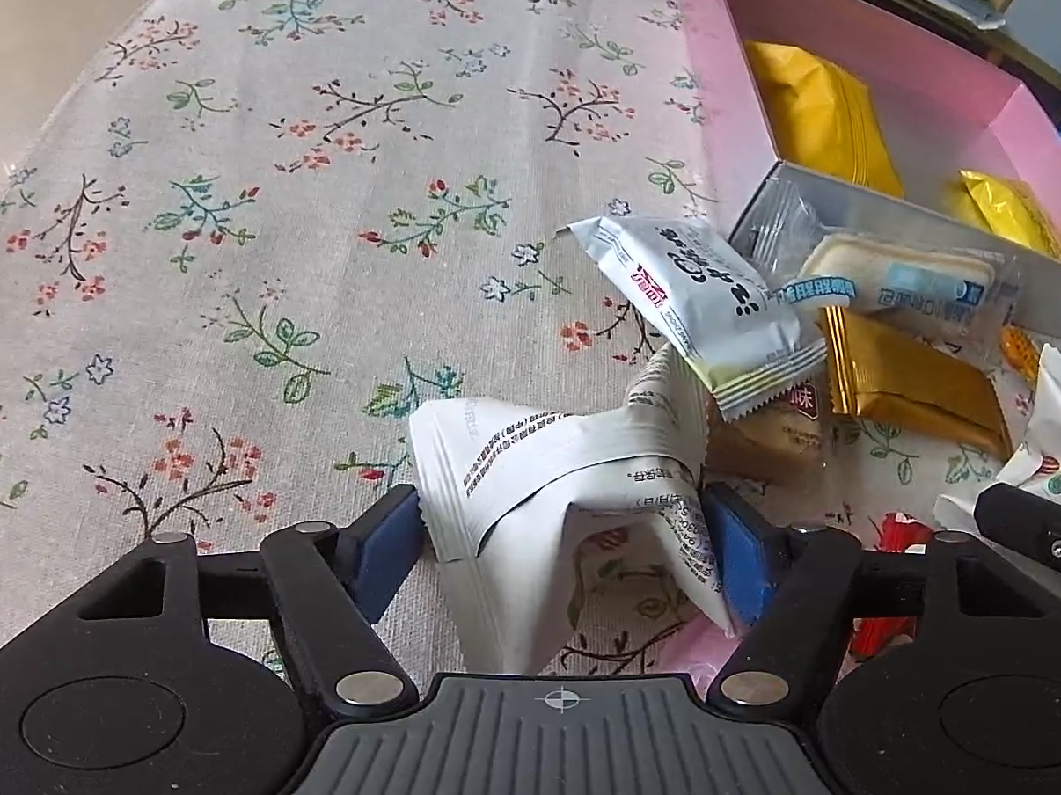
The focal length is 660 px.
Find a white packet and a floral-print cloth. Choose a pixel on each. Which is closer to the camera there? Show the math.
White packet: at (511, 483), depth ≈ 12.7 cm
Floral-print cloth: at (281, 224), depth ≈ 20.1 cm
Depths: 12.7 < 20.1
Closer to the camera: white packet
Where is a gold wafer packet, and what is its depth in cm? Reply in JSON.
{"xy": [882, 371], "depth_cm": 20.0}
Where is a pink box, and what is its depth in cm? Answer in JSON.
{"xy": [951, 110], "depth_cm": 37.8}
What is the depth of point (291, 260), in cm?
19.4
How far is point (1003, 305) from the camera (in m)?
0.23
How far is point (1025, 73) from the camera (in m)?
1.10
